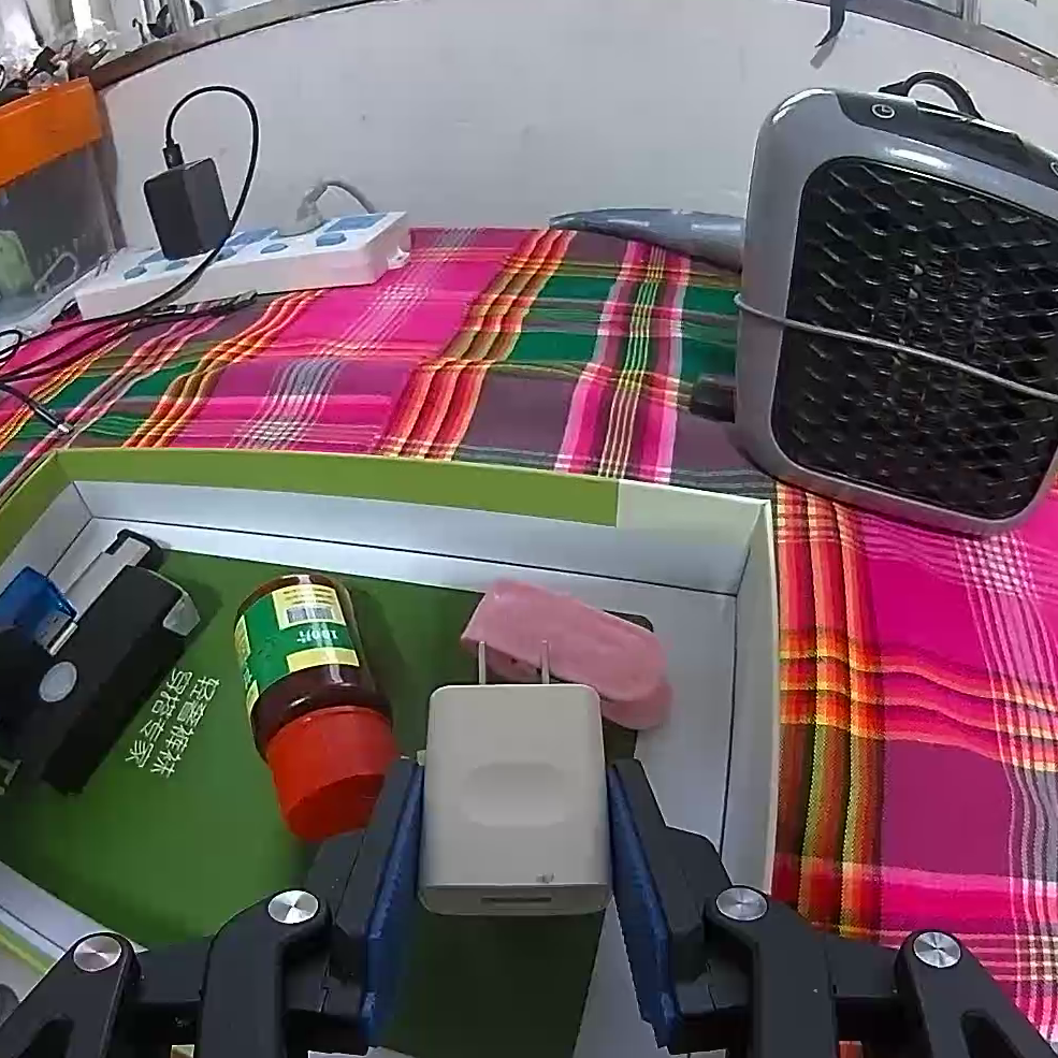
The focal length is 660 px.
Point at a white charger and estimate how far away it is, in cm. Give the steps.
Location: (515, 773)
Opposite edges: (424, 793), (605, 793)
Apparent size = 605 - 424 = 181 px
True size ~ 3.0 cm
Distance from the camera = focal length * true size / apparent size = 660 * 3.0 / 181 = 10.9 cm
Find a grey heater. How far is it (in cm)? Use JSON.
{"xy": [932, 264], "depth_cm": 12.7}
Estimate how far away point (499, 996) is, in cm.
11.5
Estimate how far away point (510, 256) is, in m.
0.358
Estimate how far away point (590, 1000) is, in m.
0.113
